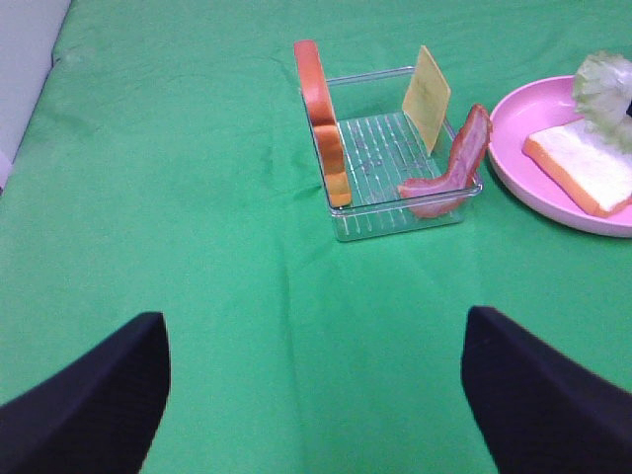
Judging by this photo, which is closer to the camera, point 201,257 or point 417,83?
point 201,257

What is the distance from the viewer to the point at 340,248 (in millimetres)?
444

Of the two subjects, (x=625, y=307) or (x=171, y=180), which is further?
(x=171, y=180)

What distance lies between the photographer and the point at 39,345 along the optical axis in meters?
0.40

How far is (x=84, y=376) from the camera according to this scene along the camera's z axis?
3.39 inches

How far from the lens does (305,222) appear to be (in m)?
0.47

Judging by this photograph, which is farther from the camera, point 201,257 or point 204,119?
point 204,119

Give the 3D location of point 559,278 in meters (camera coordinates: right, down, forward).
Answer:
(0.204, 0.053, 0.409)

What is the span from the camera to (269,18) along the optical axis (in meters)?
0.72

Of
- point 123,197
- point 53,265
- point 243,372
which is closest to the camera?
point 243,372

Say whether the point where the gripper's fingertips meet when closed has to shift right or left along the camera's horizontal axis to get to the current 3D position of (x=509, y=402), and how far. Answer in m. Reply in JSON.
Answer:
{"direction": "right", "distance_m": 0.039}

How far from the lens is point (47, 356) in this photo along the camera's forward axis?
39.4 cm

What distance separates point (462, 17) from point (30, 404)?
2.390 ft

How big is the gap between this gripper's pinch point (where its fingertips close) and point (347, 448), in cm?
25.1

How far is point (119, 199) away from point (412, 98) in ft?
1.08

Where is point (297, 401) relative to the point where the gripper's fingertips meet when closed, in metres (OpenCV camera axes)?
(-0.012, 0.104, 0.237)

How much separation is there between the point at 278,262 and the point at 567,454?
36.9 cm

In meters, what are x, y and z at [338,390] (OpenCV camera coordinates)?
(0.018, 0.129, 0.361)

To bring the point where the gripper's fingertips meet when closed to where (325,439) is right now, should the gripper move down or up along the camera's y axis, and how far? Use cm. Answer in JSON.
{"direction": "down", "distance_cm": 12.4}

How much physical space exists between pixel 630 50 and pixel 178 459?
0.67 m

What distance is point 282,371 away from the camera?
14.68 inches

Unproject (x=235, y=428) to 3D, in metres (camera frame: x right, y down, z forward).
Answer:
(-0.056, 0.151, 0.349)

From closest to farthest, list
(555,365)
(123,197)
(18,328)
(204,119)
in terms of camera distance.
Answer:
1. (555,365)
2. (18,328)
3. (123,197)
4. (204,119)

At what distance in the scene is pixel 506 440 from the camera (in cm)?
10.0

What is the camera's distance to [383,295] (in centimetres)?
41.0

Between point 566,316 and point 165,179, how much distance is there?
0.40m

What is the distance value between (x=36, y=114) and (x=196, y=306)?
37.2 centimetres
